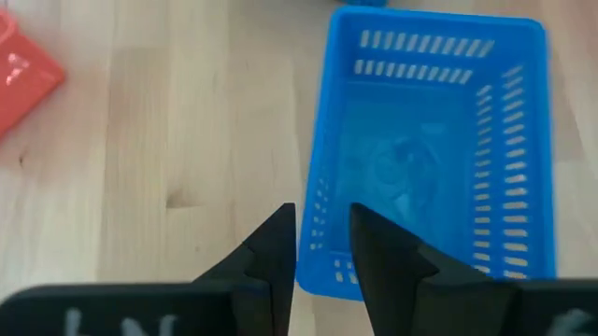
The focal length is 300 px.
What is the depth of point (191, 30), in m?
0.238
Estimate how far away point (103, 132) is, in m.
0.225
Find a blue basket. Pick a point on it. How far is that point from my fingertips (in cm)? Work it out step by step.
Where the fingertips would meet: at (328, 219), depth: about 10.9 cm
Blue basket: at (433, 138), depth: about 20.0 cm
Forward = object depth - fingertip depth = 20.0 - 10.9 = 9.1 cm
Right of the fingertips: about 7.9 cm
Down from the fingertips: about -3.8 cm
Total distance = sqrt(forward^2 + right^2 + down^2) = sqrt(9.1^2 + 7.9^2 + (-3.8)^2) = 12.6 cm
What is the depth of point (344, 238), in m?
0.192
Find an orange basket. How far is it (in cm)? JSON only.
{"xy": [32, 75], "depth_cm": 20.6}
